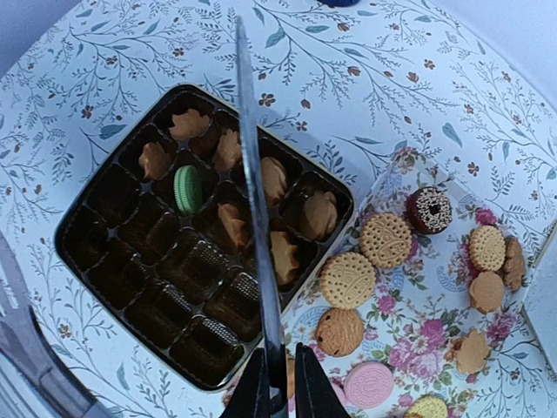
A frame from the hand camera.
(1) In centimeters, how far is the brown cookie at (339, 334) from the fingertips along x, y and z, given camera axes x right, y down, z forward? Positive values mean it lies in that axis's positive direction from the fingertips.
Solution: (4.8, 5.2, 13.2)
